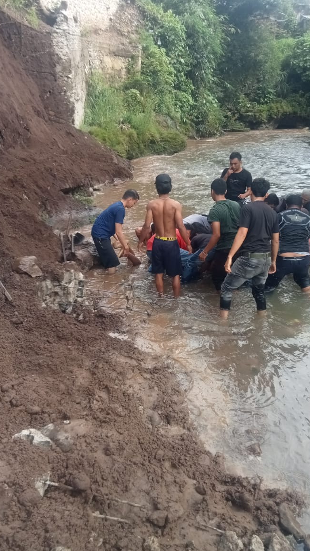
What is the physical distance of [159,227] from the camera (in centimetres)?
571

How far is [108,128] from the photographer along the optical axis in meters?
14.8

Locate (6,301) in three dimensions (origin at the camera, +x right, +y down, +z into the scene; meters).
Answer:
(-1.74, 0.31, 4.94)

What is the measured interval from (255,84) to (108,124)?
17.1m

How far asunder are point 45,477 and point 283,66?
104ft

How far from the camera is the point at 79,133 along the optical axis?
1236 cm

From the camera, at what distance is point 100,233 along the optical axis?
6.63 m

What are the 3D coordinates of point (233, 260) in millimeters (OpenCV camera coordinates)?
(1132, -222, 6018)

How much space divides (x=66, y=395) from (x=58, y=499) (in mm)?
1077

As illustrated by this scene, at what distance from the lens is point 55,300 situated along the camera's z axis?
531 centimetres

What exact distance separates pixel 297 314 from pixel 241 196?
8.11ft

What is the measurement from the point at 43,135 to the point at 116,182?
7.85 feet

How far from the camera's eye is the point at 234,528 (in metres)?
2.80

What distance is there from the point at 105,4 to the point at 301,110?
14.4m

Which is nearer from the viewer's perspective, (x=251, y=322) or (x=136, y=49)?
(x=251, y=322)

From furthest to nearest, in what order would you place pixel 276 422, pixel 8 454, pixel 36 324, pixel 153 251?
1. pixel 153 251
2. pixel 36 324
3. pixel 276 422
4. pixel 8 454

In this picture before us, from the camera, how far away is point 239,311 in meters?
5.75

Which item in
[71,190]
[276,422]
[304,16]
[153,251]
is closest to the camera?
[276,422]

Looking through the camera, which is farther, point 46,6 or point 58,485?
point 46,6

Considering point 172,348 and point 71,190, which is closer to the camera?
point 172,348

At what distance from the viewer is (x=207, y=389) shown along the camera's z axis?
4.20 meters

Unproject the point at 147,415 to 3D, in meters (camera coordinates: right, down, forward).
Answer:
(-0.07, 1.24, 3.74)

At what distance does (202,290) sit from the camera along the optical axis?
6.39 meters
